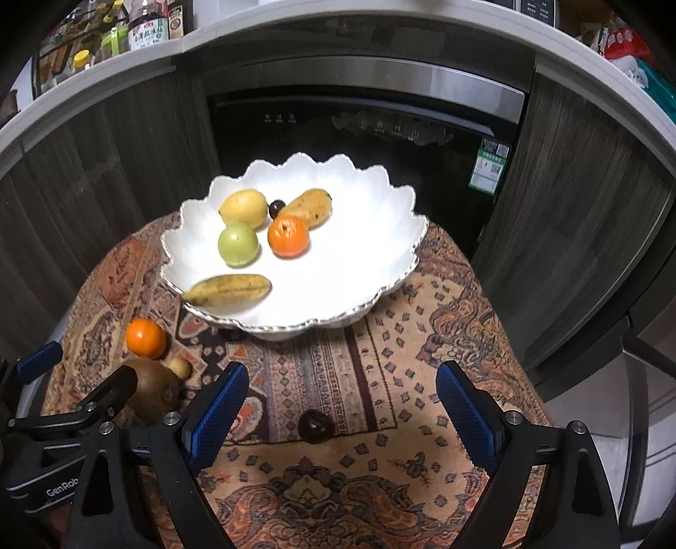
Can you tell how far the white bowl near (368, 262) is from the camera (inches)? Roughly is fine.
11 inches
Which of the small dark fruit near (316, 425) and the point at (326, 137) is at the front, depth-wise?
the small dark fruit near (316, 425)
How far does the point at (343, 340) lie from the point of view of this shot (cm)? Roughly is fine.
24 centimetres
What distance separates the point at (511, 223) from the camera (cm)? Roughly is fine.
36 centimetres
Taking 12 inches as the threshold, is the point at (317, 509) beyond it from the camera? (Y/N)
N
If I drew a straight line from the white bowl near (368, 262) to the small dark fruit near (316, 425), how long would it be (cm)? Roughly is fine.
18 centimetres
